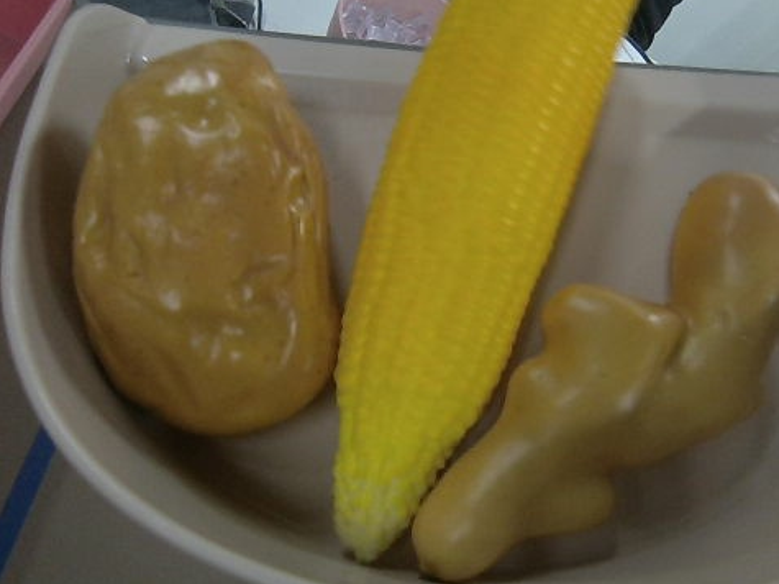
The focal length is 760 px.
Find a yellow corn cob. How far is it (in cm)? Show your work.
Position in the image: (491, 141)
Edge pixels: (382, 169), (555, 232)
Size in pixels = sqrt((555 - 382)**2 + (232 - 169)**2) = 184 px
Real size ~ 4.7 cm
Distance = focal length * real size / size in pixels = 760 * 4.7 / 184 = 19.4 cm
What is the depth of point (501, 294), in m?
0.186
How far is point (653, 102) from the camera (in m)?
0.235
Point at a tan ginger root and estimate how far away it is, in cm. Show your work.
Position in the image: (632, 381)
Edge pixels: (546, 307), (661, 458)
Size in pixels = sqrt((661 - 546)**2 + (458 - 307)**2) = 190 px
Real size ~ 4.6 cm
Distance = focal length * real size / size in pixels = 760 * 4.6 / 190 = 18.4 cm
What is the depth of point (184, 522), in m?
0.150
